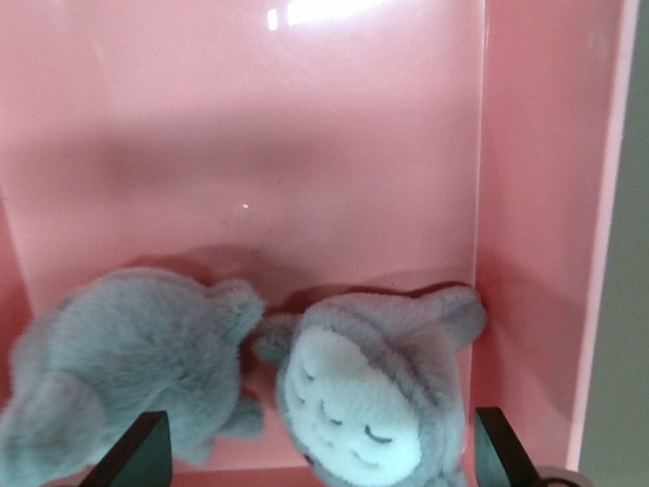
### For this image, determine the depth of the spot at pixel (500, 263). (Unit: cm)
20.8 centimeters

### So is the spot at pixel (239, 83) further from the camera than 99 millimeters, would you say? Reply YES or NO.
YES

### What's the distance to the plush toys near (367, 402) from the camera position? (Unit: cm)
19.6 centimeters

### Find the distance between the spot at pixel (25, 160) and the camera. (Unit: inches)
9.2 inches

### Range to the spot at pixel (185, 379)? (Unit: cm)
20.6 centimeters

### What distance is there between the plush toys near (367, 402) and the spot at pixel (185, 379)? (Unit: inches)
2.8 inches

